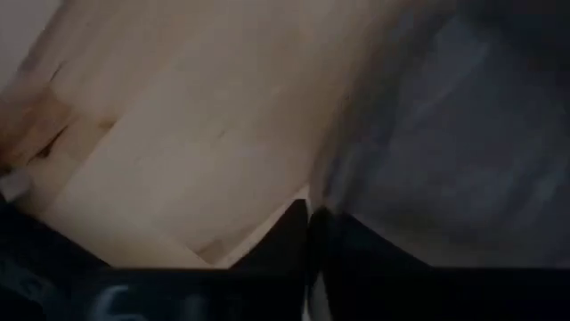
Operator: What distance is the basket at pixel 454,152 from the camera at?
1. 6.5 cm
2. 10.1 cm
3. 15.6 cm
4. 4.2 cm
Robot: 3
Operator: how far away is the spot at 198,113 from the camera in this shot
1. 7.5 cm
2. 15.4 cm
3. 3.7 cm
Robot: 2
Operator: dist the spot at 120,246 to the basket at pixel 454,152?
1. 20.3 cm
2. 95.2 cm
3. 44.0 cm
4. 206.0 cm
Robot: 1
Operator: If I'm looking through this camera, how far away is the spot at 120,246?
1. 17.6 cm
2. 55.0 cm
3. 31.2 cm
4. 97.1 cm
Robot: 1
